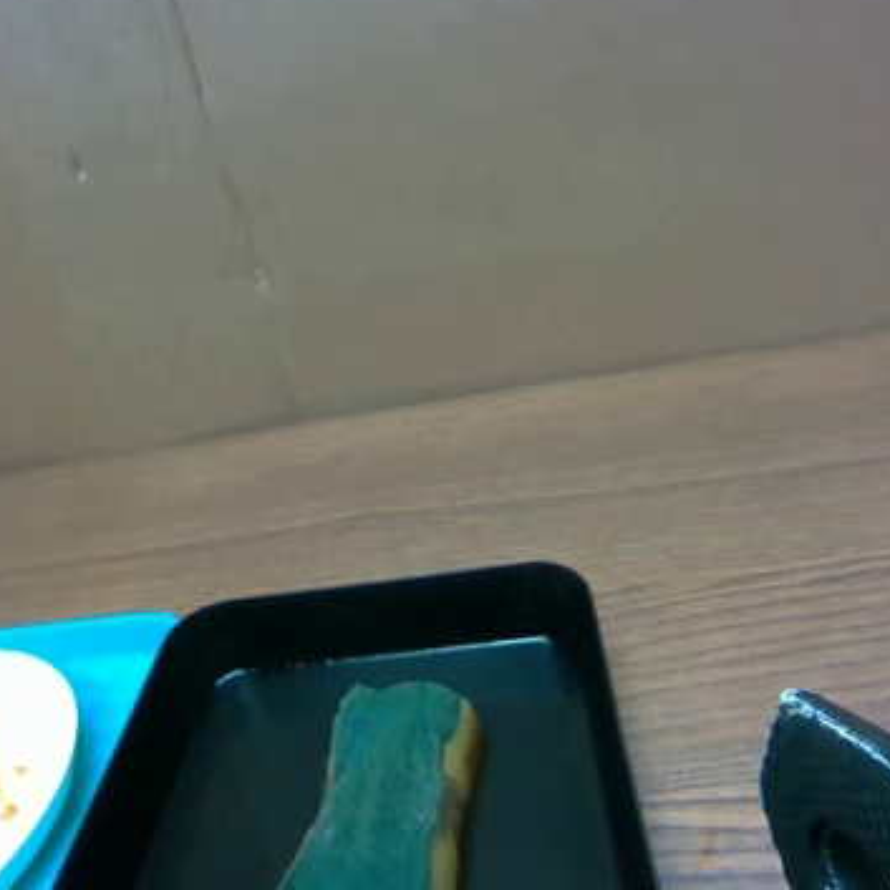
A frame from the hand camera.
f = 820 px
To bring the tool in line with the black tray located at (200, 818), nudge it left.
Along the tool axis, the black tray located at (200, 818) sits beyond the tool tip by 6.0 inches.
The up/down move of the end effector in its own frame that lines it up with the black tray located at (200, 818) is 7.7 inches down.
